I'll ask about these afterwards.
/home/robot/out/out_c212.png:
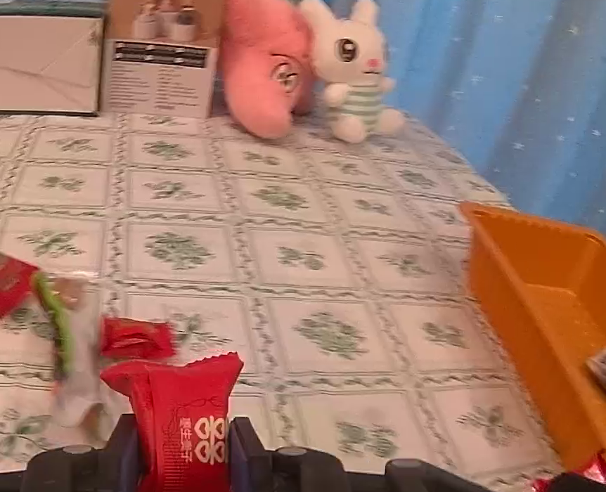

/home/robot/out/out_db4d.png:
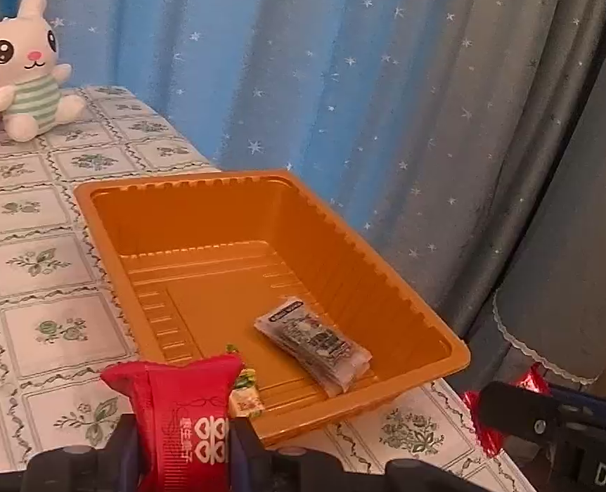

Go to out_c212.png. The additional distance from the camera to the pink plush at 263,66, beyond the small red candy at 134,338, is 32.4 centimeters.
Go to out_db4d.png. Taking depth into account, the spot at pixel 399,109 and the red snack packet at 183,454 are 109.0 centimeters apart.
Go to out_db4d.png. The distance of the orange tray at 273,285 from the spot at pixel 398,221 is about 84.1 centimeters.
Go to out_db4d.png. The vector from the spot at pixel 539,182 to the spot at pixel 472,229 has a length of 21.2 centimeters.
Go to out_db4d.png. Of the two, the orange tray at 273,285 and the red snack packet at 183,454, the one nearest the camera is the red snack packet.
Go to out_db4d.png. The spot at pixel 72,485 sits 8.1 centimeters from the camera.
